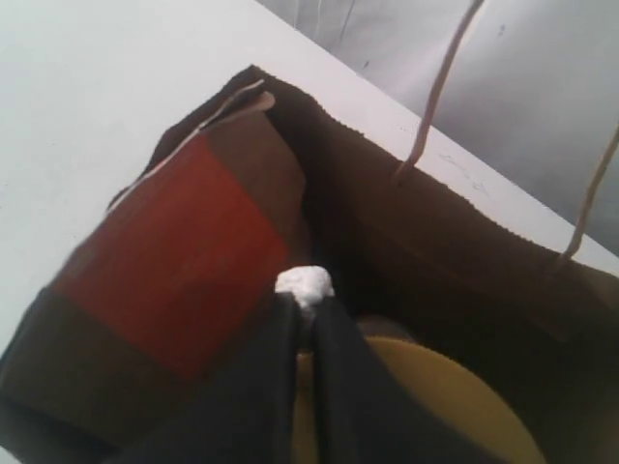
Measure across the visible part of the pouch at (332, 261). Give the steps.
True size ≈ 18.6 cm
Edges: (73, 253), (603, 271)
Size in the image = √((603 − 73)² + (271 − 253)²) = 530 px
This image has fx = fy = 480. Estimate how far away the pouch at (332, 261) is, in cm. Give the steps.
Depth = focal length × true size ÷ size in the image = 480 × 18.6 ÷ 530 = 16.8 cm
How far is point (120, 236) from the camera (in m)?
0.147
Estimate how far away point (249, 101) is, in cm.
17.3
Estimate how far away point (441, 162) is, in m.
0.541
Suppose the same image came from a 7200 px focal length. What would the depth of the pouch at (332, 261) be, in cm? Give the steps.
Depth = focal length × true size ÷ size in the image = 7200 × 18.6 ÷ 530 = 252.7 cm
